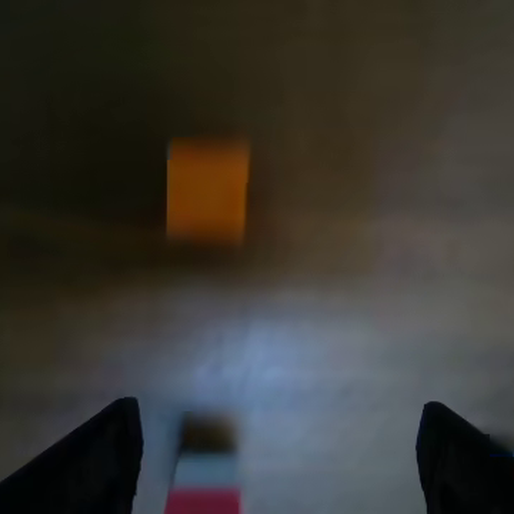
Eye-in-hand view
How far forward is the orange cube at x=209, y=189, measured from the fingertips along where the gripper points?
7.5 centimetres
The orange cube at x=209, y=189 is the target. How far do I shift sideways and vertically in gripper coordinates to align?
2.6 centimetres to the left / 2.7 centimetres up
